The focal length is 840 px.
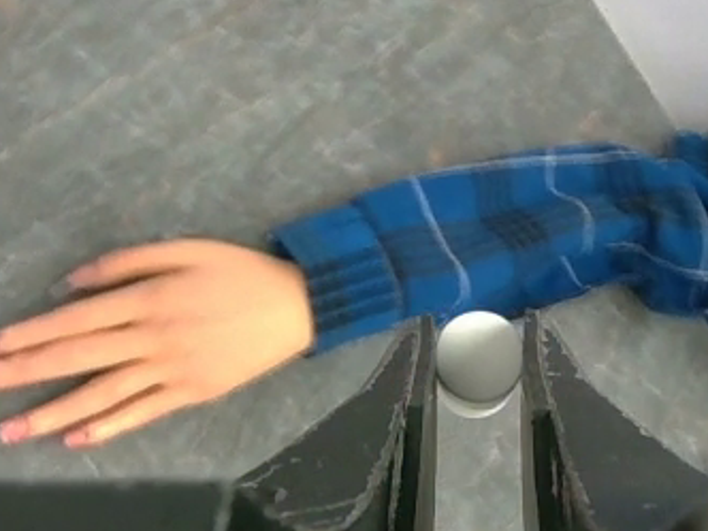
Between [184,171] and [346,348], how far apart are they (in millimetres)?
143

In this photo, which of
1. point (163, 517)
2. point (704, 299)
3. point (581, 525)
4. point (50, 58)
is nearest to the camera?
point (163, 517)

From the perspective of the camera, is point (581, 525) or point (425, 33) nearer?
point (581, 525)

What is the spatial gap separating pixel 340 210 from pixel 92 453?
0.184 meters

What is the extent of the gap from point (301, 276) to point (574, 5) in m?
0.418

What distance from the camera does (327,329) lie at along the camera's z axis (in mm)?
476

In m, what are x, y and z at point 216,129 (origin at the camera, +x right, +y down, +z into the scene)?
(-0.083, -0.084, 0.532)

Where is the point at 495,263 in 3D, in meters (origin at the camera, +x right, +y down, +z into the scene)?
(0.091, -0.001, 0.532)

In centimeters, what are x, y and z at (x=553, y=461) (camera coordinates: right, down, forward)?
(2.1, 2.1, 8.8)

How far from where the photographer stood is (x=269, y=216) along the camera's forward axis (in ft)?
1.736

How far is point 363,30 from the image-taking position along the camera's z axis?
1.998ft

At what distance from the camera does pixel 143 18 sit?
53.5 cm

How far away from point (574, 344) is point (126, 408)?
1.042 ft

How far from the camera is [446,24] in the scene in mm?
649

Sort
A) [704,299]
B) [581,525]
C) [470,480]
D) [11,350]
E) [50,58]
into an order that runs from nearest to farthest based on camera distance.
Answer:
[581,525], [11,350], [50,58], [470,480], [704,299]

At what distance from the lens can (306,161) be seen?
21.75 inches

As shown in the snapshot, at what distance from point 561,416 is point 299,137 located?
1.554 feet

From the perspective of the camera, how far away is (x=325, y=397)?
0.507 meters

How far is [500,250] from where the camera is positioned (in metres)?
0.537

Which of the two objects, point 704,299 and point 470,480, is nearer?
point 470,480

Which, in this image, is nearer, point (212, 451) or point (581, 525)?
point (581, 525)

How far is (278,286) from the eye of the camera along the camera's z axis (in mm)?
468
